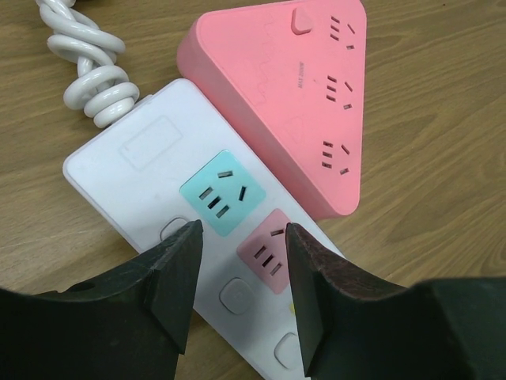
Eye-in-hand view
> To bring the white power strip @ (171,165) toward the plug @ (287,87), should the gripper drag it leftward in the image? Answer in JSON.
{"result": "no"}
> Would it be false to say the white power strip @ (171,165) is to the right of the plug @ (287,87) from the camera's view? Answer in JSON.
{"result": "yes"}
